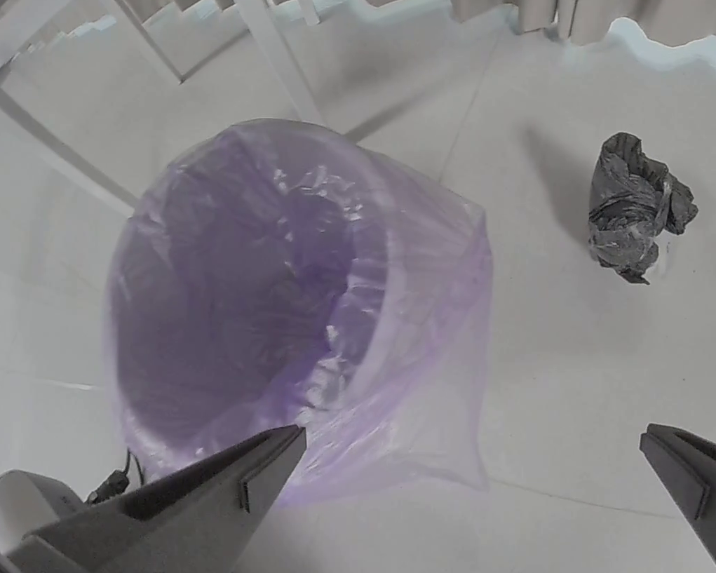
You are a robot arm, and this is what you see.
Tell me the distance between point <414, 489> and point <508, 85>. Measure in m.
About 0.57 meters, straight-line.
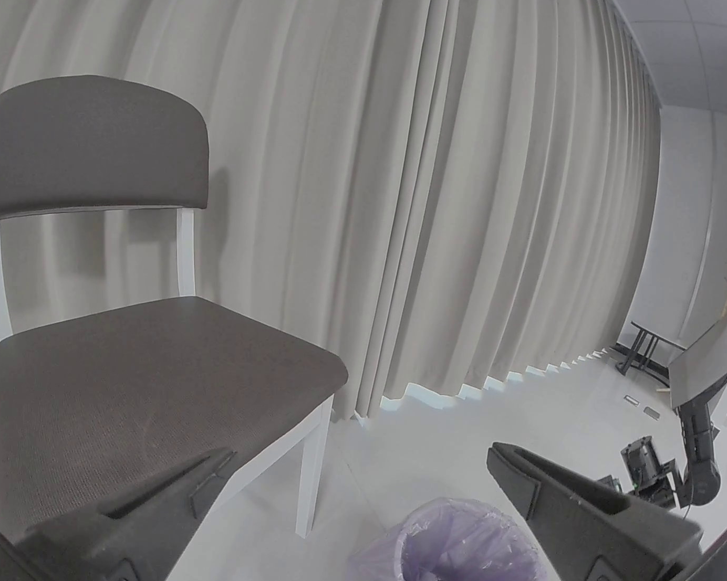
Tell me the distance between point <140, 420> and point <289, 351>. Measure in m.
About 0.19 meters, straight-line.
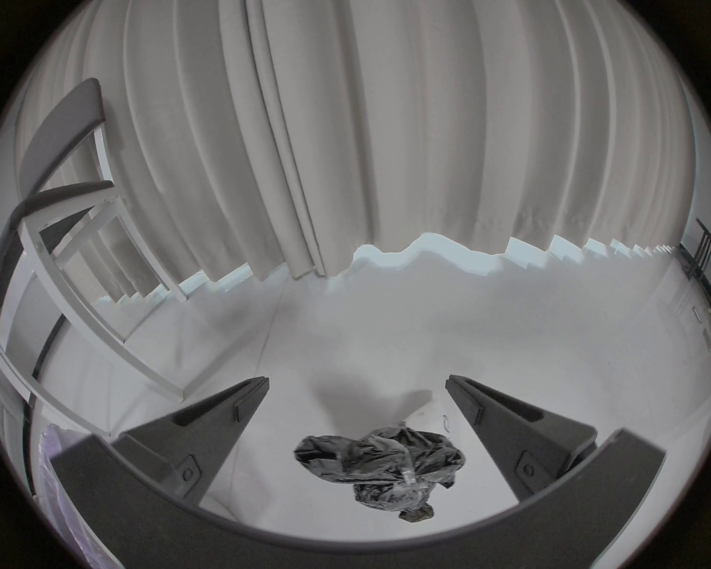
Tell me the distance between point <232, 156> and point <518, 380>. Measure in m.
About 0.67 meters, straight-line.
